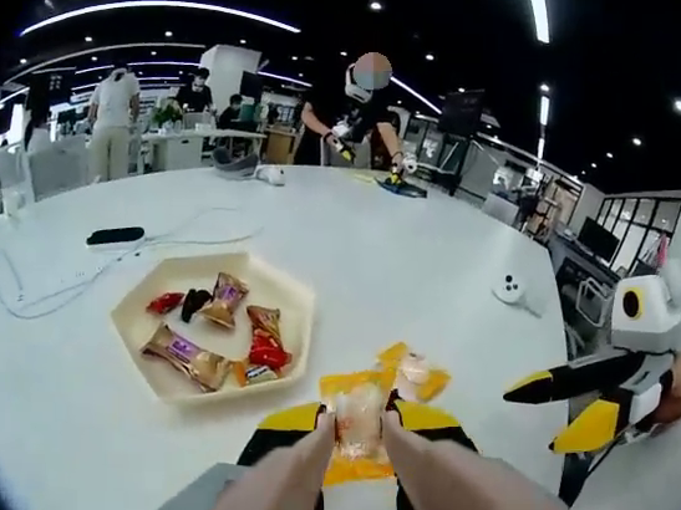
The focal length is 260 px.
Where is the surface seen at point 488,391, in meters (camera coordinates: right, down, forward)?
(0.138, 0.124, 0.193)

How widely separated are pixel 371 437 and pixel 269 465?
0.057 metres

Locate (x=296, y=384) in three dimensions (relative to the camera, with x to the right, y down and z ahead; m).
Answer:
(-0.033, 0.094, 0.174)

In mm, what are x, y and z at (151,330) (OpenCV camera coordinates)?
(-163, 59, 176)

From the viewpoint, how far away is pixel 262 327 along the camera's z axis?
0.672 ft

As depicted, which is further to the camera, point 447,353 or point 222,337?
point 447,353

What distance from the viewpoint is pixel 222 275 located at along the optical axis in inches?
9.61

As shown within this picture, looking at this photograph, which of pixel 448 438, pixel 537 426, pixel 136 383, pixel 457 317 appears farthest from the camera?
pixel 457 317

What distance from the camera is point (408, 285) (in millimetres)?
320

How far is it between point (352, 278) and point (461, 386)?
171 mm

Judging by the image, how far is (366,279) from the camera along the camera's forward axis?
31.4 cm

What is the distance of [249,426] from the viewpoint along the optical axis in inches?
5.34

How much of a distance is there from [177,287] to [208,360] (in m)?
0.103

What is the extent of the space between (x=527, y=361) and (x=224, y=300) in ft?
1.098

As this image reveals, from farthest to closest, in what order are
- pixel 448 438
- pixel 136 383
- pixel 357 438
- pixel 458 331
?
pixel 458 331 → pixel 136 383 → pixel 357 438 → pixel 448 438

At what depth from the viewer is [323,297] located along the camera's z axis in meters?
0.268

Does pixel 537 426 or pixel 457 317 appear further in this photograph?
pixel 457 317

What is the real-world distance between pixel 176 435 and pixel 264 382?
0.251 feet

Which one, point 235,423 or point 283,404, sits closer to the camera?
point 235,423

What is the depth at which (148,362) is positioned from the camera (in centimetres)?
15.0

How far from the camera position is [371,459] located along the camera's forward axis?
91mm

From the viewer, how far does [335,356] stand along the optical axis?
20.5cm

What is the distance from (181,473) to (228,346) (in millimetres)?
110
